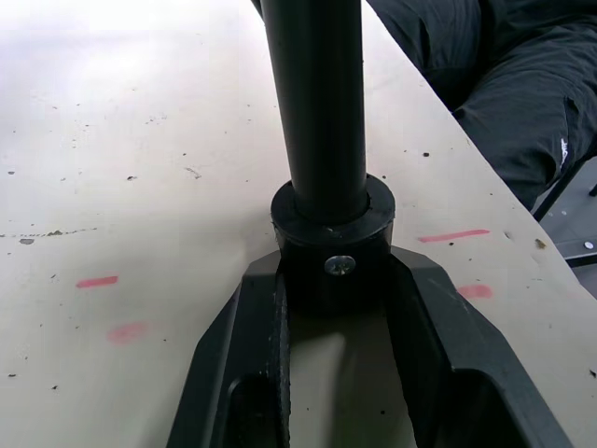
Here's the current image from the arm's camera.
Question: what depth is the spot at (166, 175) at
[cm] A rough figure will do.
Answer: The depth is 14cm.

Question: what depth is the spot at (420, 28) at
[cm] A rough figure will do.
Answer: The depth is 58cm.

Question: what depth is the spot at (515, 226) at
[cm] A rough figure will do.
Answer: The depth is 12cm.

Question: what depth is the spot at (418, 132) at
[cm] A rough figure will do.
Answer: The depth is 15cm.

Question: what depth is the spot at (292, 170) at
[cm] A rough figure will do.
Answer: The depth is 8cm.

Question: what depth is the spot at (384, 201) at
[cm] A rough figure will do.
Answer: The depth is 8cm.

